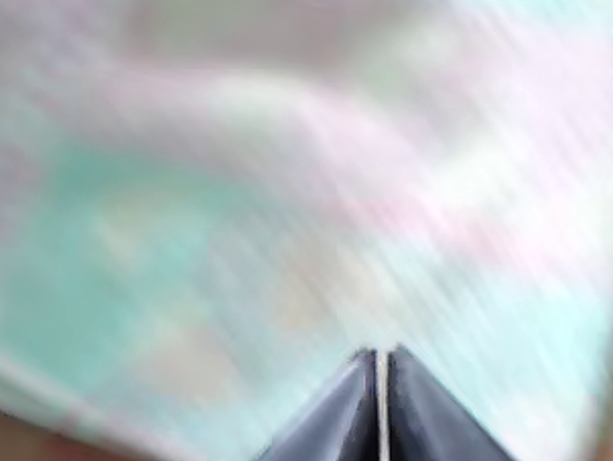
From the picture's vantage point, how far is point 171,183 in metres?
0.292

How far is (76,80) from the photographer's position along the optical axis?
30.9 centimetres

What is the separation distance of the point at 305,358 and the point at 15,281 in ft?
0.318

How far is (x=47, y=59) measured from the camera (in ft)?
1.027

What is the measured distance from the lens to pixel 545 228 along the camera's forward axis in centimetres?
26.3

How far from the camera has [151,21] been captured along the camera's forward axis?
308 millimetres

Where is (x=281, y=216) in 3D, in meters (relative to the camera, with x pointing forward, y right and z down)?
(0.281, -0.008, -0.004)

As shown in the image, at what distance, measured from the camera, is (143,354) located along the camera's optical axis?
28.0 centimetres

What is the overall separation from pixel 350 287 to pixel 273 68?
0.252ft

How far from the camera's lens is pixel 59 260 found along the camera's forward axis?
293 millimetres

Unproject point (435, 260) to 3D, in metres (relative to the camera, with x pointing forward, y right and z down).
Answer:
(0.267, 0.038, 0.009)

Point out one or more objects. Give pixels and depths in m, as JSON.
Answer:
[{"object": "towel", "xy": [295, 104], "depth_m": 0.289}]

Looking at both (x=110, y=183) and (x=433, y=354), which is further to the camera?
(x=110, y=183)

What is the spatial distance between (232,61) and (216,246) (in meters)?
0.062

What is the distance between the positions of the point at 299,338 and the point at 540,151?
9.0 cm

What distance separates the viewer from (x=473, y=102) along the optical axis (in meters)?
0.274
